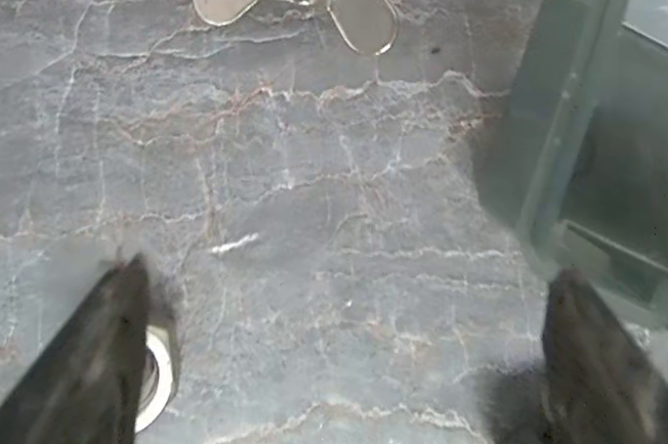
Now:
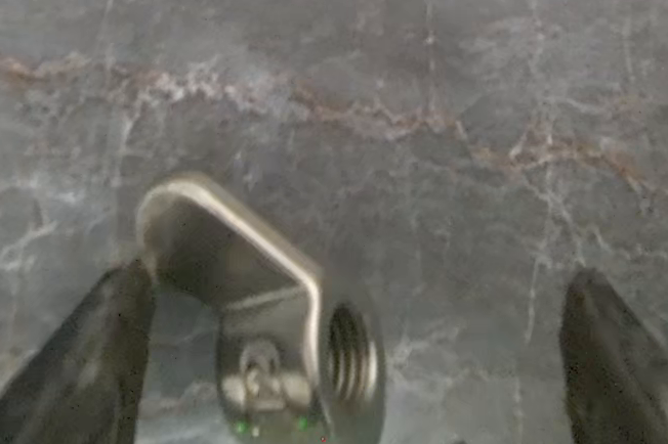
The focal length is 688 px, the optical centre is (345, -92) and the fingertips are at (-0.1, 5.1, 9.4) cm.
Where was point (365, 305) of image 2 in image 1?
out of view
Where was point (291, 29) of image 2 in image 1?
out of view
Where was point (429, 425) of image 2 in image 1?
[418, 37]
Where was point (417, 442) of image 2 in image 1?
[412, 46]
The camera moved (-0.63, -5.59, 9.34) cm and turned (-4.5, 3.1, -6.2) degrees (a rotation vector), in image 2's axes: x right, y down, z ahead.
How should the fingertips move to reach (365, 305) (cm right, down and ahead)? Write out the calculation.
Match in image 1: out of view, so can't triangulate
Estimated depth ≈ 9.8 cm
Right of the camera ≈ 0.3 cm
Down from the camera ≈ 5.3 cm
Offset = (right, down, depth) − fingertips = (0.3, 5.3, 9.8) − (-0.1, 5.1, 9.4) = (0.4, 0.2, 0.4) cm
Would closing now pinch that exact spot? yes
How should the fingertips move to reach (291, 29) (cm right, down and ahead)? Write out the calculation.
Match in image 1: out of view, so can't triangulate
Estimated depth ≈ 10.7 cm
Right of the camera = (x − centre x) × depth / focal length = (291 − 345) × 10.7 / 688 = -0.8 cm
Down from the camera = (y − centre y) × depth / focal length = (29 − (-92)) × 10.7 / 688 = 1.9 cm
Offset = (right, down, depth) − fingertips = (-0.8, 1.9, 10.7) − (-0.1, 5.1, 9.4) = (-0.7, -3.2, 1.3) cm
Would closing now pinch that exact spot? no
